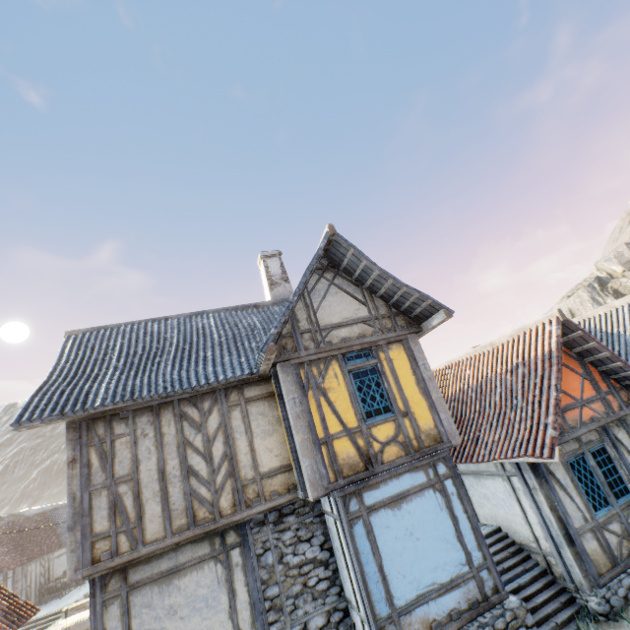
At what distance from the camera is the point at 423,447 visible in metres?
7.58

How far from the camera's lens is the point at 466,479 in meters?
9.86

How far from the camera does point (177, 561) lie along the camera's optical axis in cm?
679

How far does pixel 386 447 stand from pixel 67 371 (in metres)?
8.02

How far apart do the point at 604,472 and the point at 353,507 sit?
6935mm

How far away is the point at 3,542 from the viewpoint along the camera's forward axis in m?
22.5

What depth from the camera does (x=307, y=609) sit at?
6.98m

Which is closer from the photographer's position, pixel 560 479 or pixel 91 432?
pixel 91 432

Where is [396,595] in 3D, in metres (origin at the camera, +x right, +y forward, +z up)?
(1.59, 6.17, -5.49)

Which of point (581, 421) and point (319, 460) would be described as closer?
point (319, 460)

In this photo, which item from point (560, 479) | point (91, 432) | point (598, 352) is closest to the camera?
point (91, 432)

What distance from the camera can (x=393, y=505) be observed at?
6844mm

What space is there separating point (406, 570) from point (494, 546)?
145 inches

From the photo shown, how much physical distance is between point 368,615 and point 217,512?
355 cm

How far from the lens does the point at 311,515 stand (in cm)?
772

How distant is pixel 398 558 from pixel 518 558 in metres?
3.96

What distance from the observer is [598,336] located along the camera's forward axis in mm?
11148

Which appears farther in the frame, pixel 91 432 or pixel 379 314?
pixel 379 314

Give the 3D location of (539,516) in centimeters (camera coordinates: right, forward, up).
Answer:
(544, 761, -487)

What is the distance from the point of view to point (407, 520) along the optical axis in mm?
6785

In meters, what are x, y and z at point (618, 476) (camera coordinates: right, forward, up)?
(7.98, 8.28, -4.26)

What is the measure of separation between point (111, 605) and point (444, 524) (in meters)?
7.02

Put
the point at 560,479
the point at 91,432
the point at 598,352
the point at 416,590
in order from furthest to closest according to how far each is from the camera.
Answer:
the point at 598,352 → the point at 560,479 → the point at 91,432 → the point at 416,590
